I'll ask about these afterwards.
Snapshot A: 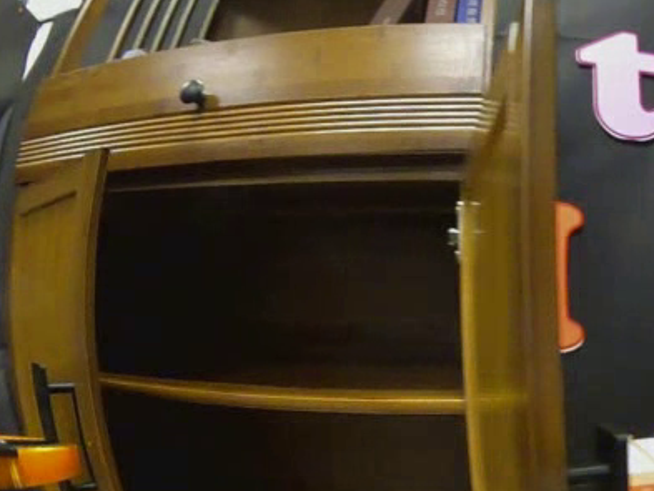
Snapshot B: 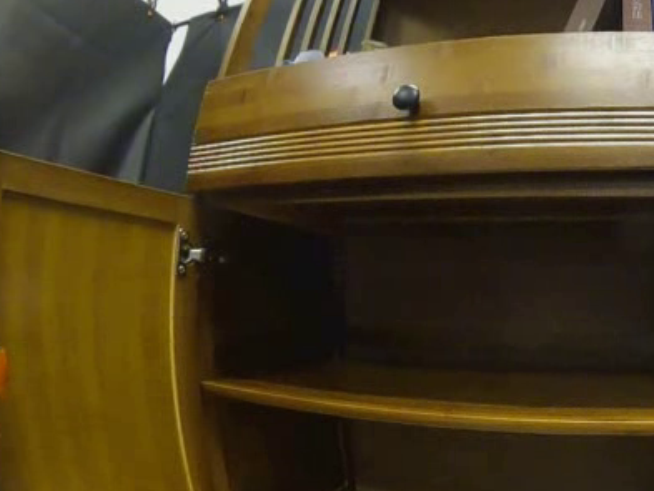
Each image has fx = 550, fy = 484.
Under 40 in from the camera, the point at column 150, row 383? yes
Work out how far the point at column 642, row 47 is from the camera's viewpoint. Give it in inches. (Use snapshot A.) 38.8 in
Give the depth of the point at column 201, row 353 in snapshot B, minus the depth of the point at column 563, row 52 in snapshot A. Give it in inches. -15.8 in
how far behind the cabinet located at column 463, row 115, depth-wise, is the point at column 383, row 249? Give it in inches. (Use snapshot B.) 17.4 in
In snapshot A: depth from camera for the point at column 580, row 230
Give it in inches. 37.5 in
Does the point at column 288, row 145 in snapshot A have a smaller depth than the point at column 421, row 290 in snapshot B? yes
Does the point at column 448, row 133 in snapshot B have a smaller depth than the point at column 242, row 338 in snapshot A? yes
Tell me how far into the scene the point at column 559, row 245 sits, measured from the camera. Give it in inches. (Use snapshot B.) 29.9 in
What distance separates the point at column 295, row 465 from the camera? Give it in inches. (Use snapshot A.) 34.8 in
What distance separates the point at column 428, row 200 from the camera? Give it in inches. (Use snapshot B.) 20.8 in
